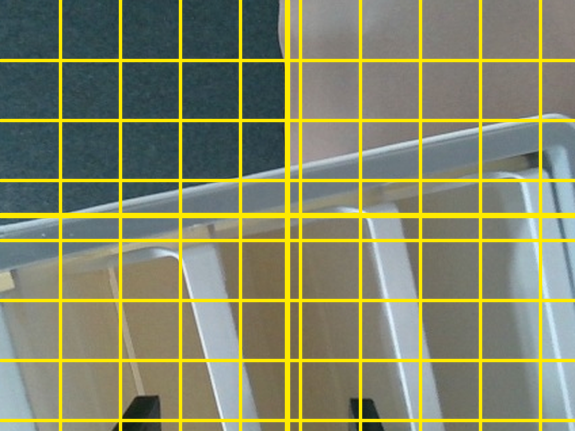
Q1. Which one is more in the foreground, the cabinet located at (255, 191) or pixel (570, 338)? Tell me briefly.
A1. the cabinet located at (255, 191)

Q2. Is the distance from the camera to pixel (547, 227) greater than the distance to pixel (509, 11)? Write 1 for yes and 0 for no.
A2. 0

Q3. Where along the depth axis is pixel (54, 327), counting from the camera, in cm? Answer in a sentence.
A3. The camera is 19.7 centimeters from pixel (54, 327).

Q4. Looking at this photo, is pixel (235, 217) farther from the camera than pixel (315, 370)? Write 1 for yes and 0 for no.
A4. 0

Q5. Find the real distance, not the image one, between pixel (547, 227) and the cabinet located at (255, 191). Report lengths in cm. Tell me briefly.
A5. Close to 11.8 centimeters.

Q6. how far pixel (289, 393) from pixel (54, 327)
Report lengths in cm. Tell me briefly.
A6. About 11.7 centimeters apart.

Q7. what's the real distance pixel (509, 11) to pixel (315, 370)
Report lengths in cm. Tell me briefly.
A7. Close to 18.9 centimeters.

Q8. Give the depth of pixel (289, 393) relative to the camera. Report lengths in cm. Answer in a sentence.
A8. It's 25.7 centimeters away.

